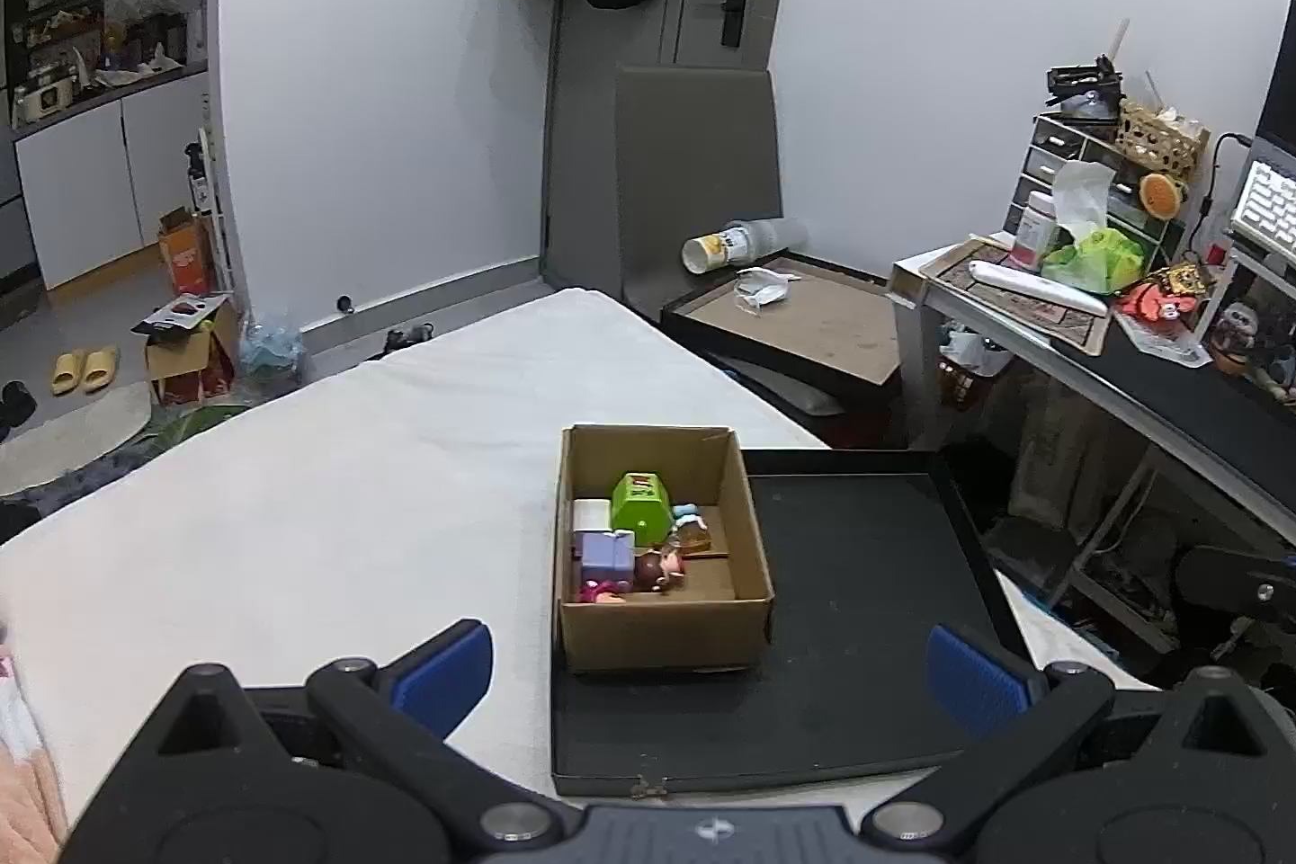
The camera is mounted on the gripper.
Out of the grey chair and the white bed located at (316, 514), which one is the farther away? the grey chair
Depth check: which is nearer the camera, the green block toy or the framed board? the green block toy
Do you know how wide the green block toy is? 51 mm
The brown cardboard box and the black tray: which of them is farther from the lens? the black tray
